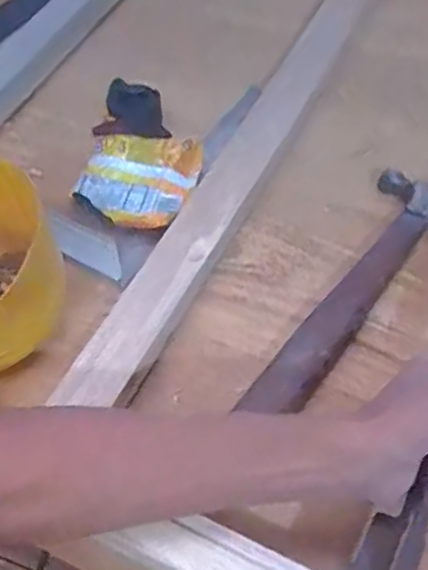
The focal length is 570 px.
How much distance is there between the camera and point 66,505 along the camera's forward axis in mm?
300

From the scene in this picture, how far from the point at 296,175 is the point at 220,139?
0.085 metres

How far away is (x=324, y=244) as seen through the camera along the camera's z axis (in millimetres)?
536

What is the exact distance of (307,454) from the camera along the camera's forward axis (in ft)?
1.032

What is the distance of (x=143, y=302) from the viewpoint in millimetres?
459

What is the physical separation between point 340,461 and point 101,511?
13.9cm

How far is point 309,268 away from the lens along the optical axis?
523 mm

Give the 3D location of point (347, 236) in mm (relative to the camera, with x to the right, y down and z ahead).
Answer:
(120, -41, 541)

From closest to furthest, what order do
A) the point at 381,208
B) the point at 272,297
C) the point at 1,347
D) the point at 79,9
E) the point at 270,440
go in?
the point at 270,440, the point at 1,347, the point at 272,297, the point at 381,208, the point at 79,9

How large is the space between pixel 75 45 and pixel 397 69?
0.366 meters

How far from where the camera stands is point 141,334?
440 mm

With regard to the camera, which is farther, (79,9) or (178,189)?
(79,9)

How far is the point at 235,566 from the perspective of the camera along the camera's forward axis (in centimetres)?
33.4

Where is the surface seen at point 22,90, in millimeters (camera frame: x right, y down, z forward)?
(-214, -212, 648)

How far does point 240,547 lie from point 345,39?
577 millimetres

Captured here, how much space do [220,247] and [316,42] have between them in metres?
0.295

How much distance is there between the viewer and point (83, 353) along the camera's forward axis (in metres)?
0.424

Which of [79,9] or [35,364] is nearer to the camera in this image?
[35,364]

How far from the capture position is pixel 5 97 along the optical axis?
63.2cm

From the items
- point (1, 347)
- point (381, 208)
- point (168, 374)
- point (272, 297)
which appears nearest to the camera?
point (1, 347)

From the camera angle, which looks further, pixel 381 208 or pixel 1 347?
pixel 381 208

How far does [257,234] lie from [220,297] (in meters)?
0.078

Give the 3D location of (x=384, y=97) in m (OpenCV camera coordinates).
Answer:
(0.178, -0.194, 0.657)
